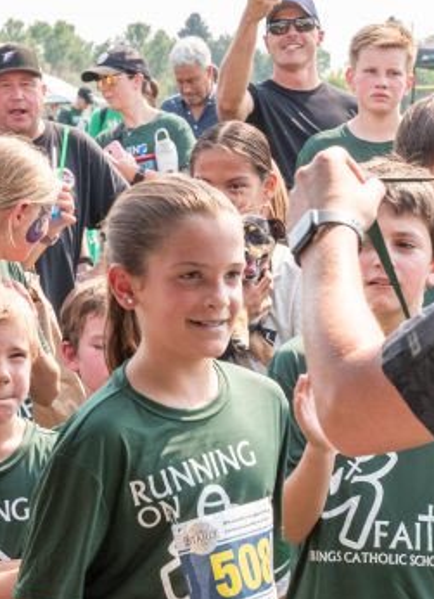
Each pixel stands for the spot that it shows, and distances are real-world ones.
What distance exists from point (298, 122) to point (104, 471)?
12.8 ft

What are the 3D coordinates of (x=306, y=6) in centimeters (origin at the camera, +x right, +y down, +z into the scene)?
(48, -155, 646)

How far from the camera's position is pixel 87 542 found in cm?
246

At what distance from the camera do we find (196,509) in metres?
2.54

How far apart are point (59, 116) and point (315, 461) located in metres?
14.7

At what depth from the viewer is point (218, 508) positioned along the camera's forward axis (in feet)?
8.44

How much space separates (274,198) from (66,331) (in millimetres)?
998

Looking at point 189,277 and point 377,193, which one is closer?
point 377,193

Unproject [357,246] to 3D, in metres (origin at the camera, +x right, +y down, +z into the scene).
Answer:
(0.20, -0.08, 1.77)

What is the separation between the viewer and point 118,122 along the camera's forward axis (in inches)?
337

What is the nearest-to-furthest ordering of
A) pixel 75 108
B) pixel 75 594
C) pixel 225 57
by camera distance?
pixel 75 594 < pixel 225 57 < pixel 75 108

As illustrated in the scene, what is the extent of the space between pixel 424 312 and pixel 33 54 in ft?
15.5

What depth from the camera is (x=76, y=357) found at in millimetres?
4334

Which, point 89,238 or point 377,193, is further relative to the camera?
point 89,238

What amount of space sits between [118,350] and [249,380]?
368 millimetres

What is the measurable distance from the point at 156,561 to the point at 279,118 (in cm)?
392

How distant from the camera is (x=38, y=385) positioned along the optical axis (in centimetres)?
404

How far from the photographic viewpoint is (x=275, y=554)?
2.94m

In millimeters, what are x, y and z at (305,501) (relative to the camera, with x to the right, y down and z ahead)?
(209, 478, 2862)

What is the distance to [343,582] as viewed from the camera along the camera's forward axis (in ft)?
9.70

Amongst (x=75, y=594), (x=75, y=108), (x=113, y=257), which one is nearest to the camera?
(x=75, y=594)

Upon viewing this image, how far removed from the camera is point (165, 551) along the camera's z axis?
8.26 ft

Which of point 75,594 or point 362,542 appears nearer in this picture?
point 75,594
